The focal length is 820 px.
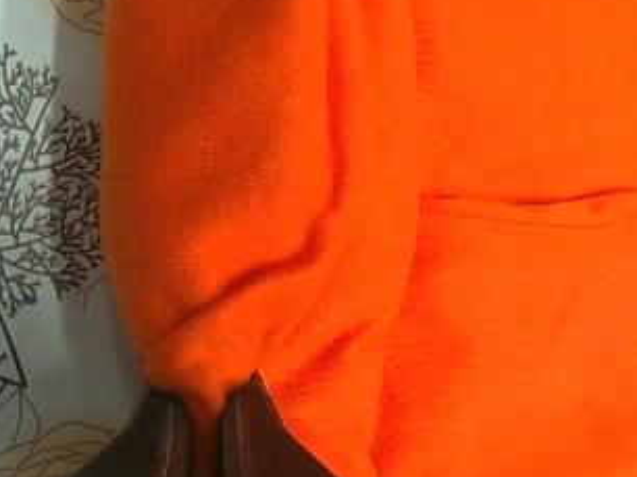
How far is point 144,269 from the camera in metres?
0.125

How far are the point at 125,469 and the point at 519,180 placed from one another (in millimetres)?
118

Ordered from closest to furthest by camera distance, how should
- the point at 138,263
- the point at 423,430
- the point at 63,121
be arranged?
the point at 138,263 < the point at 63,121 < the point at 423,430

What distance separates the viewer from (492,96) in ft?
0.584

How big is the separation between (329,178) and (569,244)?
71 millimetres

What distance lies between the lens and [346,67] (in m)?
0.147

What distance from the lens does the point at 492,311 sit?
0.581 ft

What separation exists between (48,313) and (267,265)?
46mm

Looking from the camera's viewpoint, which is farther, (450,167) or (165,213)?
(450,167)

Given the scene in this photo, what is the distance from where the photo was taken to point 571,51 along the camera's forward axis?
188mm

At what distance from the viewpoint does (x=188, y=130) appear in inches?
5.03

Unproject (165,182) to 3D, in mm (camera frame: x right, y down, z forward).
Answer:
(-24, -9, 127)

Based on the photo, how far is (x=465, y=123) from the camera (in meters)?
0.175

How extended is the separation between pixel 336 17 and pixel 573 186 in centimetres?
7.2

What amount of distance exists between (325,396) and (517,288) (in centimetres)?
5.2

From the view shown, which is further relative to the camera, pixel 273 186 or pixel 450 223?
pixel 450 223

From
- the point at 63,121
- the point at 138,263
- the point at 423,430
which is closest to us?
the point at 138,263

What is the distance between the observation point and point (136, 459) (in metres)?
0.094

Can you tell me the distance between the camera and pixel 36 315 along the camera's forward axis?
5.79 inches

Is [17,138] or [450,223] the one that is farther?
[450,223]

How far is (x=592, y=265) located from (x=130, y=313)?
0.110 metres

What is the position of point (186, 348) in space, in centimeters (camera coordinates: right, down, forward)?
(-2.0, 1.7, 12.1)

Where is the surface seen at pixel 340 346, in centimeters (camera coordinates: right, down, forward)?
(0.4, 2.0, 15.5)
